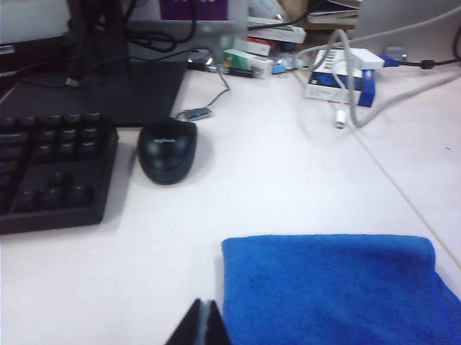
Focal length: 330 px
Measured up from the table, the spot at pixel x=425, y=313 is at 2 centimetres.
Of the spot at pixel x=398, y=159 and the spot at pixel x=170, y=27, the spot at pixel x=170, y=27 is higher.
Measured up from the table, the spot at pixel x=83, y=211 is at 2 centimetres.
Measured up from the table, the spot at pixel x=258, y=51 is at 2 centimetres.
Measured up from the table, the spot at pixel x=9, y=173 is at 3 centimetres.
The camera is 21 centimetres above the table.
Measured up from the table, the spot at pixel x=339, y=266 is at 2 centimetres.
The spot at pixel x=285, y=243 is 2 centimetres above the table.
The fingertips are 12 centimetres off the table.
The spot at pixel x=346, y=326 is 2 centimetres above the table.
